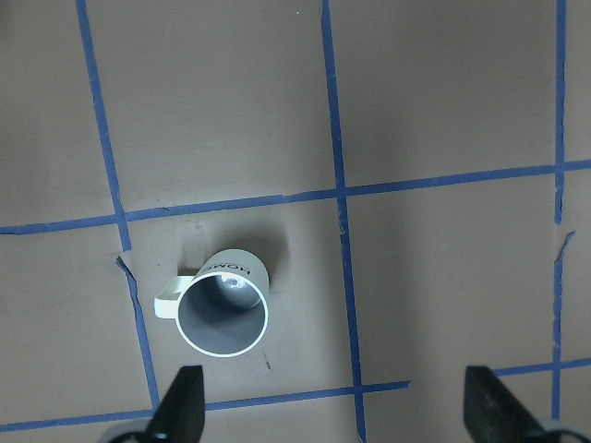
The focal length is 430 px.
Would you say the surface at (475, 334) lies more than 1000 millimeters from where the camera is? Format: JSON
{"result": false}
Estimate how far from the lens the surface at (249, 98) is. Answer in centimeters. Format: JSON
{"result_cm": 44.4}
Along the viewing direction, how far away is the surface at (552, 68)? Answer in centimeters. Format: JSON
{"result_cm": 44.7}
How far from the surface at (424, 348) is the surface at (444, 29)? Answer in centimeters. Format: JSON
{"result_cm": 35.3}
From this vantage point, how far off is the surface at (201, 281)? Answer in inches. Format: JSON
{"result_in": 18.6}
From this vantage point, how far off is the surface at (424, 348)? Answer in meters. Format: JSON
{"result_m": 0.504}
